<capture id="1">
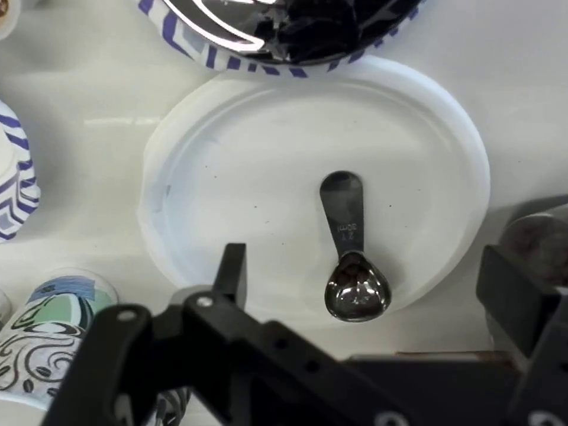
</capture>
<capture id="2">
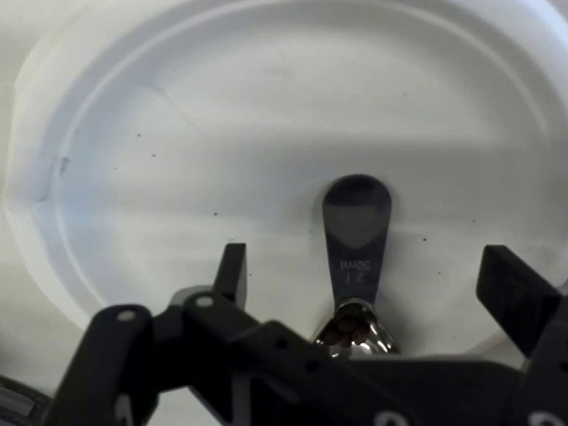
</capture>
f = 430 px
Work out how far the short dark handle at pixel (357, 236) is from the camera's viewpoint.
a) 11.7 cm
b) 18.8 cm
b
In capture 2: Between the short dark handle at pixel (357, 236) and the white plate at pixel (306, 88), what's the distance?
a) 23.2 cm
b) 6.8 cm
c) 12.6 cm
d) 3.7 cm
b
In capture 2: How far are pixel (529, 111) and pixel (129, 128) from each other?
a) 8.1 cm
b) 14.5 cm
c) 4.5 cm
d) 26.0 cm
b
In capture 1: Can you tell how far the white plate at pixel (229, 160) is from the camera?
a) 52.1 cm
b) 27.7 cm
b
